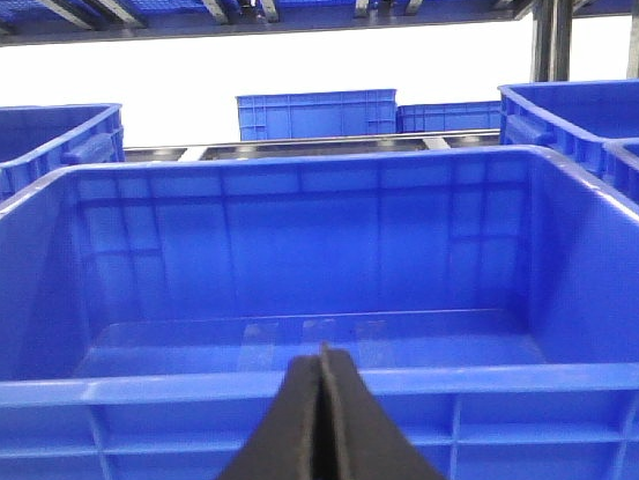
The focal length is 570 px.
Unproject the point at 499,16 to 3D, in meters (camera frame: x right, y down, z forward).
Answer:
(0.653, -0.808, 2.091)

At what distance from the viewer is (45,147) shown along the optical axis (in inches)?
23.00

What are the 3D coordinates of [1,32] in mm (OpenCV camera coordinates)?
(-1133, -737, 2027)

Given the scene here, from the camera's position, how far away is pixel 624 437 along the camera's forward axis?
0.221 metres

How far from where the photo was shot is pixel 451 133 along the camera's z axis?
3.988ft

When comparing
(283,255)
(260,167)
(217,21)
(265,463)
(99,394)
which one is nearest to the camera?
(265,463)

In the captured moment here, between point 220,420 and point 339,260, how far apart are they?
324mm

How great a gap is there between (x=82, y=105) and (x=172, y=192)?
39.3 cm

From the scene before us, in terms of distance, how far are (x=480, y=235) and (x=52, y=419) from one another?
40.5 centimetres

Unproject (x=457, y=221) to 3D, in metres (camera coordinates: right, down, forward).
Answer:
(0.125, -0.017, 0.521)

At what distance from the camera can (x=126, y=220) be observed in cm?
51.7

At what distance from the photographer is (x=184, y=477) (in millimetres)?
231

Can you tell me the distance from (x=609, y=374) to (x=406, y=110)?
174.2cm

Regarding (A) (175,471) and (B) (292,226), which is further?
(B) (292,226)

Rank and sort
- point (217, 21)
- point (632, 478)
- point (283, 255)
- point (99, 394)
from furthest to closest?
point (217, 21) → point (283, 255) → point (632, 478) → point (99, 394)

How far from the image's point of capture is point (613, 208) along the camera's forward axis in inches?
14.52

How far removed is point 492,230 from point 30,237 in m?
0.390

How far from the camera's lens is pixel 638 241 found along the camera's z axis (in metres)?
0.340

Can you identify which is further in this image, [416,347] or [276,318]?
[276,318]

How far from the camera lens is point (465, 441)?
22.1cm

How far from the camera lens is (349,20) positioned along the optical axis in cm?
208.5

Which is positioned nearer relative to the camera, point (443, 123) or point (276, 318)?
point (276, 318)

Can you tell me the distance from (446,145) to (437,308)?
0.638 m
